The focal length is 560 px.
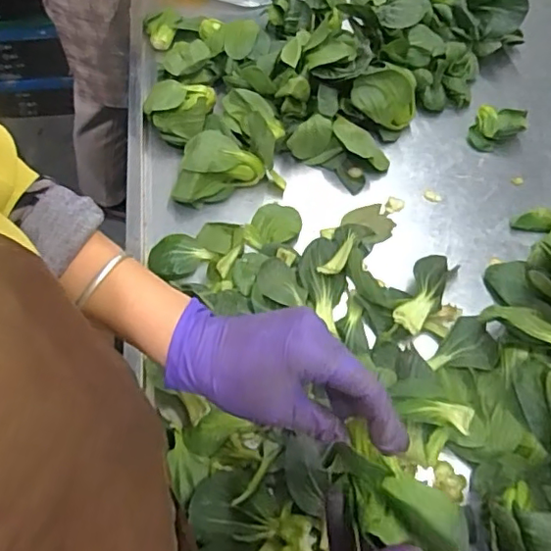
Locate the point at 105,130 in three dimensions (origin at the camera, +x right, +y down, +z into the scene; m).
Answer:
(-0.393, -0.337, 1.226)

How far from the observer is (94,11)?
2.954ft

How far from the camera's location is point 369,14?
731mm

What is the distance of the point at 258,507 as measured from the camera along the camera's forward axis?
1.749 ft

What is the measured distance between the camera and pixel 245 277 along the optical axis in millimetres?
612

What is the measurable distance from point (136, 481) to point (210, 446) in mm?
238

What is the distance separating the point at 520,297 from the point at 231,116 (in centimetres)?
38.2

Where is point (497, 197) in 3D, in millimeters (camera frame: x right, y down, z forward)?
(266, -103, 705)

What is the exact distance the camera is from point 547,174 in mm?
728

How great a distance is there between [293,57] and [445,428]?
17.48 inches

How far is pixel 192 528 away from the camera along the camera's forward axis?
0.51 meters

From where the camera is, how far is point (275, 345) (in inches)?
14.88

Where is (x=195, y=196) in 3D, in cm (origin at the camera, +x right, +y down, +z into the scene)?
(-9.6, -9.8, 65.3)

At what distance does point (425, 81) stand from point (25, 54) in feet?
4.17

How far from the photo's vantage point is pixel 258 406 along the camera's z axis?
38.5cm

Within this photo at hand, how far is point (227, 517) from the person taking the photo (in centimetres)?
52.5
